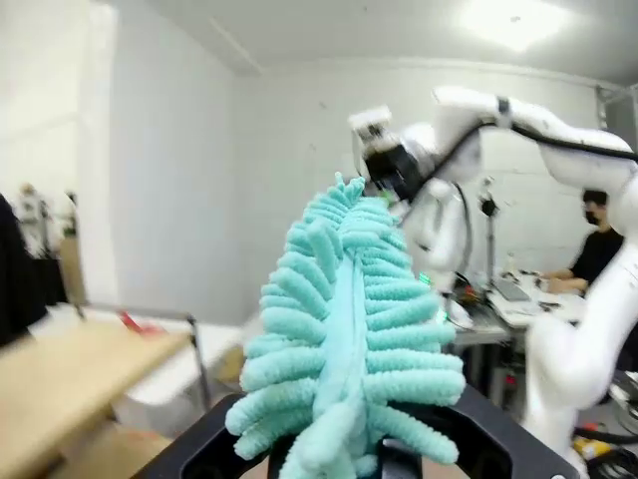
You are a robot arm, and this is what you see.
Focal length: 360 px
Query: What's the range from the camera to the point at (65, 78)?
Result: Its depth is about 1.962 meters.
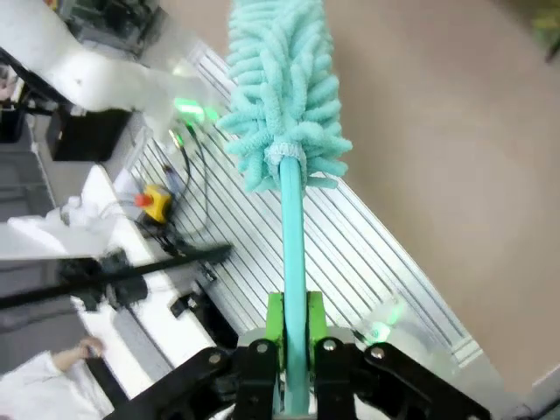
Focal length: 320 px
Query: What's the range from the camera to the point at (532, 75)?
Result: Its depth is about 0.334 meters.
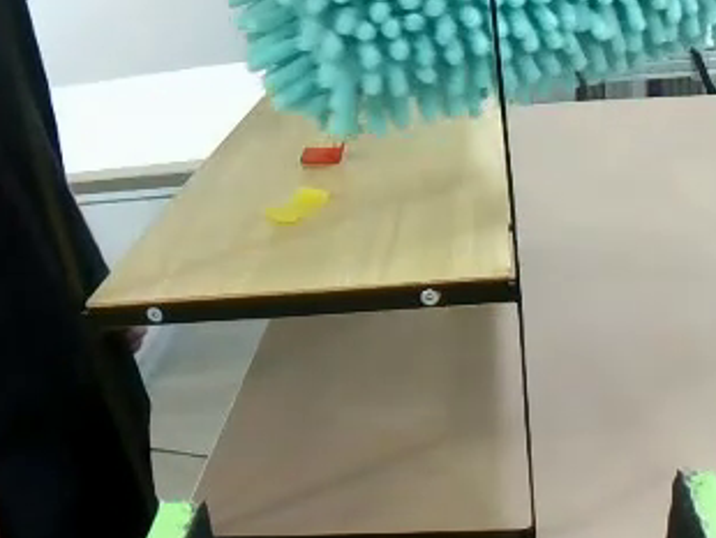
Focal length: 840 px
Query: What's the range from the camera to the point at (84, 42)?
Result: Its depth is about 2.317 meters.
